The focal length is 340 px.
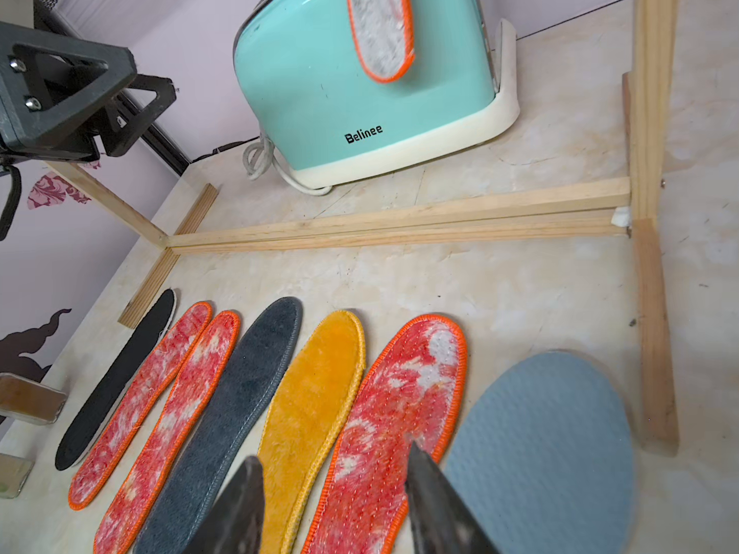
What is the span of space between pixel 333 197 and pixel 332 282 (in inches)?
5.11

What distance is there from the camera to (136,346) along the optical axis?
445 millimetres

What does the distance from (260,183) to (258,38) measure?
263 mm

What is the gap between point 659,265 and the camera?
22.1 centimetres

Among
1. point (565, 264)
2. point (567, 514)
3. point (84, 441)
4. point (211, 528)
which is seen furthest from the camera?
point (84, 441)

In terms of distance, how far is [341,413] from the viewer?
26.0cm

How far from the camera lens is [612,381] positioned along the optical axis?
213mm

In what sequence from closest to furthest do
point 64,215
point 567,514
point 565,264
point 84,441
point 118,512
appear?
1. point 567,514
2. point 565,264
3. point 118,512
4. point 84,441
5. point 64,215

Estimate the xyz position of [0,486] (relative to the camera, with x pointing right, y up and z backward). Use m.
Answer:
(-0.467, -0.248, -0.386)

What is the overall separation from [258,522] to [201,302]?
1.291ft

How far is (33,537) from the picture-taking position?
0.345 metres

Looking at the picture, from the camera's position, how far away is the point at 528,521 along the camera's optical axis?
192mm

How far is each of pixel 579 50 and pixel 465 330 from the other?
31.5 cm

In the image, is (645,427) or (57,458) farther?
(57,458)

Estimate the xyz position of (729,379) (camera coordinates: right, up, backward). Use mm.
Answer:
(178, -48, -193)

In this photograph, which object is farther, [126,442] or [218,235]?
[218,235]

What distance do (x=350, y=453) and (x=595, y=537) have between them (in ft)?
0.457

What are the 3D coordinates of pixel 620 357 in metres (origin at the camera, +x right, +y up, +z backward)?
(0.144, -0.043, -0.217)

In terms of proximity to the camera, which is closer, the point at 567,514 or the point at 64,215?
the point at 567,514

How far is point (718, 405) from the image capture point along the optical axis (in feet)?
0.621

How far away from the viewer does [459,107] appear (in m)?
0.334

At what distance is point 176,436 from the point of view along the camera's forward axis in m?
0.320

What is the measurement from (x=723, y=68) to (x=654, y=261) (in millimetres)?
183
